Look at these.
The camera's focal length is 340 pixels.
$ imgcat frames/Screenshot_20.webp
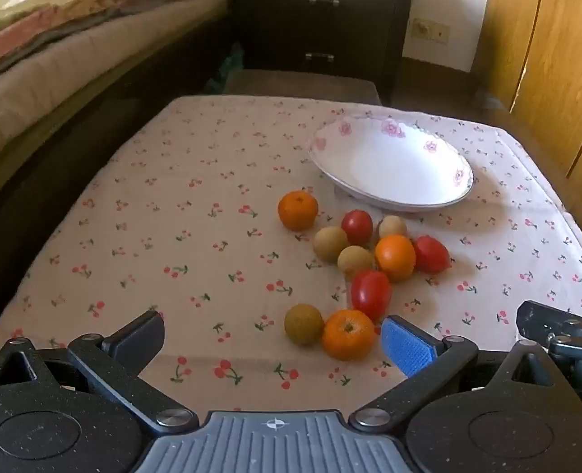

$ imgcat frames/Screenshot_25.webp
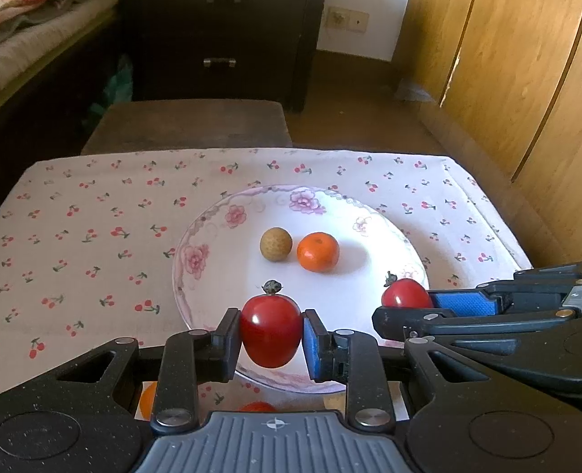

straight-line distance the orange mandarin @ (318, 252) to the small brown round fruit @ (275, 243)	3.3cm
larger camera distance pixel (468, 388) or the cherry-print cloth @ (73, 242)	the cherry-print cloth @ (73, 242)
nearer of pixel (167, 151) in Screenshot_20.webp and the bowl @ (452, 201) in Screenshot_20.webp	the bowl @ (452, 201) in Screenshot_20.webp
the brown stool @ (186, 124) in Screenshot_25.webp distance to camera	42.6cm
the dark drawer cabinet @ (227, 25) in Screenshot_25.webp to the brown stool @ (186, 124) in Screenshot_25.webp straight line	55.6cm
